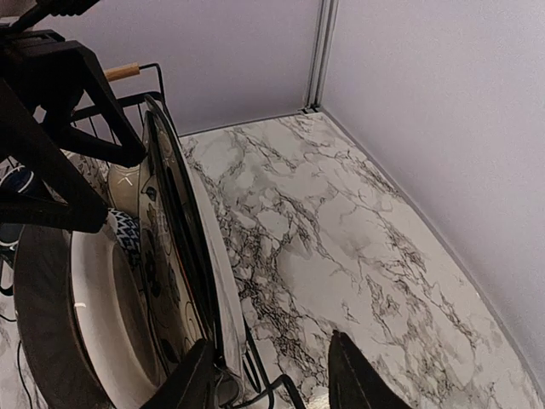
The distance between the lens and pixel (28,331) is 0.125 meters.
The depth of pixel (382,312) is 0.348 meters.
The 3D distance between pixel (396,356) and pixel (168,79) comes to 0.635 meters.
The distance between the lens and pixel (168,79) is 0.561 meters.
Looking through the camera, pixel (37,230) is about 0.176 meters away.
